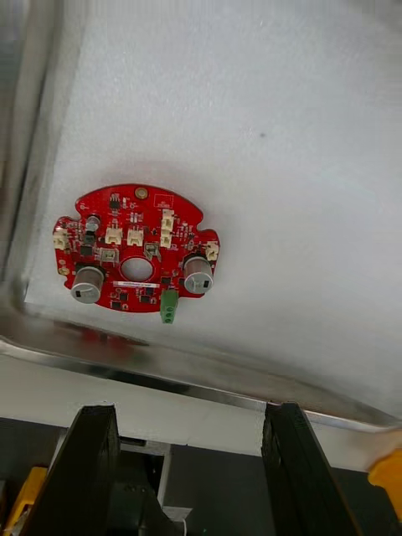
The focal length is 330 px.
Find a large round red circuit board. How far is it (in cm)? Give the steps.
Position in the image: (167, 231)
Endpoints: (54, 248), (219, 248)
Apparent span = 219 − 54 = 165 px
Actual span ≈ 8.9 cm
Depth = focal length × actual span ÷ apparent span = 330 × 8.9 ÷ 165 = 17.8 cm
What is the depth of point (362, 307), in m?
0.235
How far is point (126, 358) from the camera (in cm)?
21.5
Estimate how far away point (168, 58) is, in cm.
15.2
